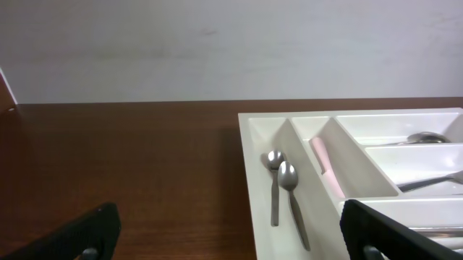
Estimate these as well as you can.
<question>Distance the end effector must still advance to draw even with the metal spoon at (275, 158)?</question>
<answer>24.6 cm</answer>
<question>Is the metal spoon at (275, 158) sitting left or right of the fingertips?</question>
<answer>right</answer>
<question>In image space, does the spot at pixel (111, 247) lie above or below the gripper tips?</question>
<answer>below</answer>
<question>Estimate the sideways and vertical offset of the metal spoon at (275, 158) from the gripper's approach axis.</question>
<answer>right by 7.0 cm and down by 13.3 cm</answer>
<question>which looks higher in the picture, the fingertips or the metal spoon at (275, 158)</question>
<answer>the metal spoon at (275, 158)</answer>
